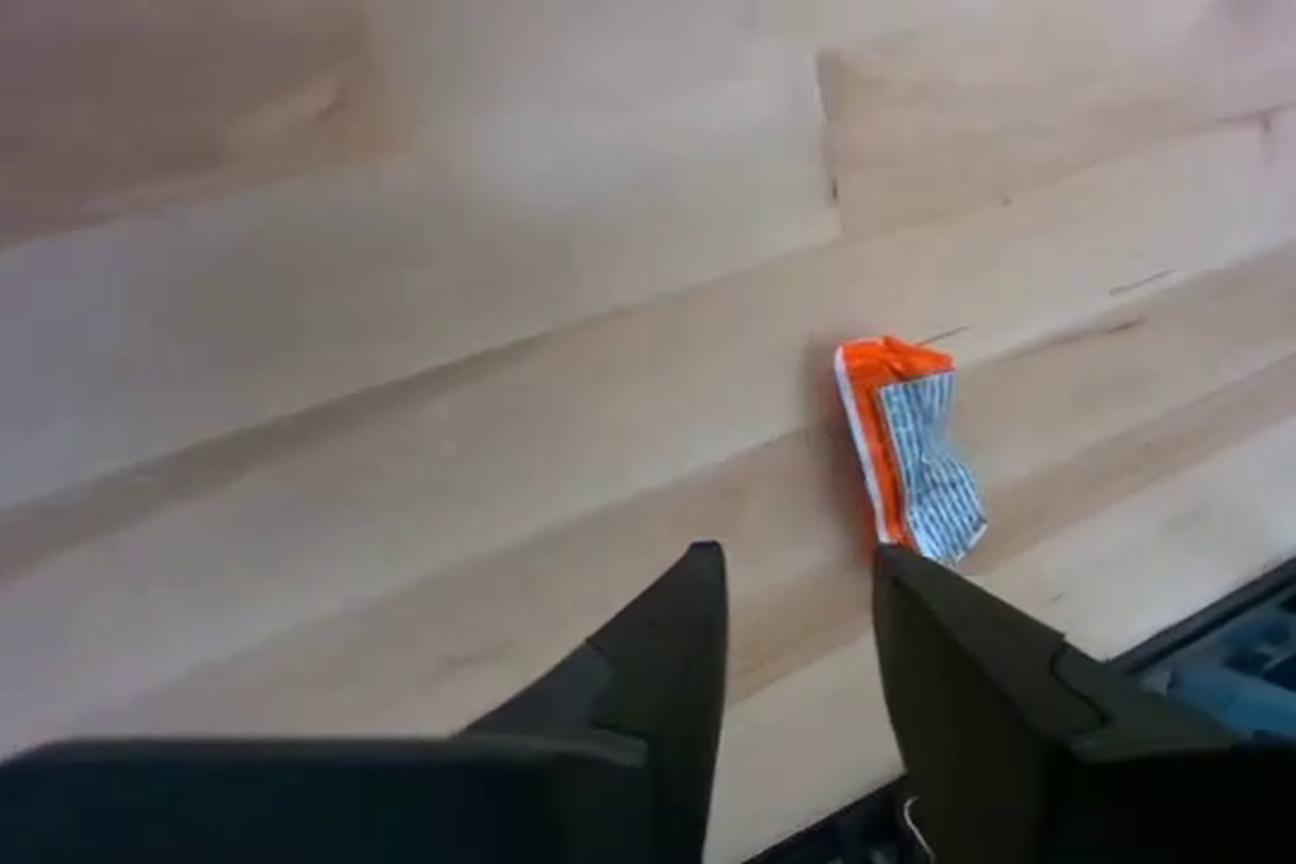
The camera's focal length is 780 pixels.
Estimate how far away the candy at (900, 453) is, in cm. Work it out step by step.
Real size ≈ 2.6 cm
Opposite edges: (857, 462), (951, 443)
Size in pixels = sqrt((951 - 857)^2 + (462 - 443)^2) = 96 px
Depth = focal length * real size / size in pixels = 780 * 2.6 / 96 = 21.1 cm
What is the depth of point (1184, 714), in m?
0.062
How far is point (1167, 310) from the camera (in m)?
0.249
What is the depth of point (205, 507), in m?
0.161
